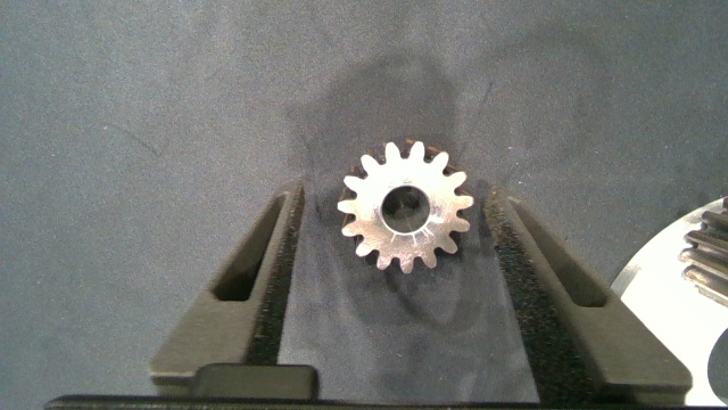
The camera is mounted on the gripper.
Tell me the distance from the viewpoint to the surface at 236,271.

In camera coordinates, the surface at 236,271 has a depth of 86 millimetres.

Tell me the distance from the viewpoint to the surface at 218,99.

In camera coordinates, the surface at 218,99 has a depth of 134 millimetres.

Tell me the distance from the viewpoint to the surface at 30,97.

In camera coordinates, the surface at 30,97 has a depth of 134 millimetres.

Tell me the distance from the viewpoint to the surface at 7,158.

In camera coordinates, the surface at 7,158 has a depth of 139 millimetres.

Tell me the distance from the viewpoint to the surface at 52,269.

In camera coordinates, the surface at 52,269 has a depth of 149 millimetres.

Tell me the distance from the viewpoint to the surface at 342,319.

In camera coordinates, the surface at 342,319 has a depth of 153 millimetres.

